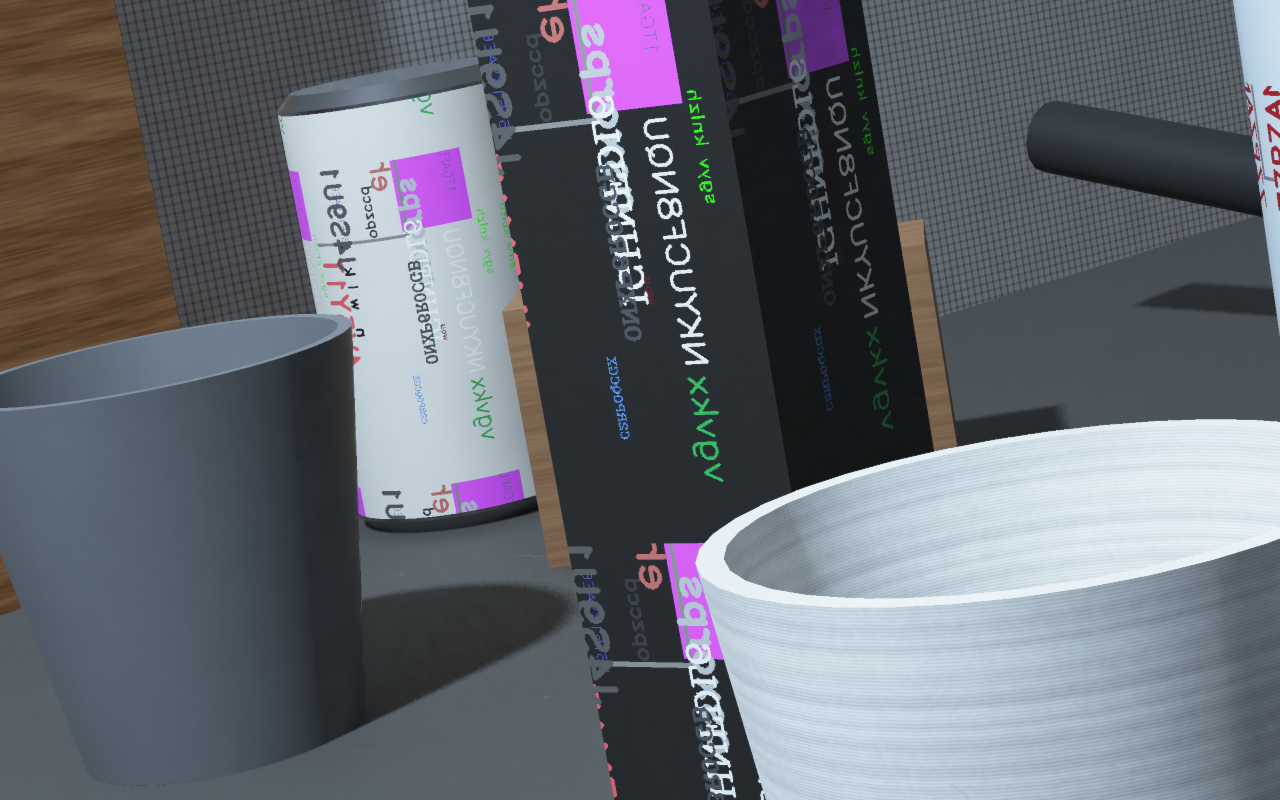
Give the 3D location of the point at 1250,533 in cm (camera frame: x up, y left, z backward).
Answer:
(-1.5, -6.8, -33.7)

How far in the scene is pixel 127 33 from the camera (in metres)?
3.12

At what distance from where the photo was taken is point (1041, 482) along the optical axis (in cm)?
34.9

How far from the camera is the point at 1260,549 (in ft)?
0.94

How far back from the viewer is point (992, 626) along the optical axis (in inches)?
11.16

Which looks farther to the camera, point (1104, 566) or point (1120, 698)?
point (1104, 566)

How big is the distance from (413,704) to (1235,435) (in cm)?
34.0

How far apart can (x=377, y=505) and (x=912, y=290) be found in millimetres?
175

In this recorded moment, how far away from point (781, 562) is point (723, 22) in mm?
115

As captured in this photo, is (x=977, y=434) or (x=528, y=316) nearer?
(x=528, y=316)

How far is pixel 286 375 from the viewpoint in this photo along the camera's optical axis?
0.61m

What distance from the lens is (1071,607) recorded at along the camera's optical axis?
282mm

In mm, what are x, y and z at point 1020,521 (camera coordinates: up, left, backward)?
(-14, -44, -350)

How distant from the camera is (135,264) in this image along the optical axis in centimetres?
196.2

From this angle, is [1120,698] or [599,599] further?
[599,599]

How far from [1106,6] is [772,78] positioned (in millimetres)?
3373

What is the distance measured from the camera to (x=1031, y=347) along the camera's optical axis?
93.7 cm
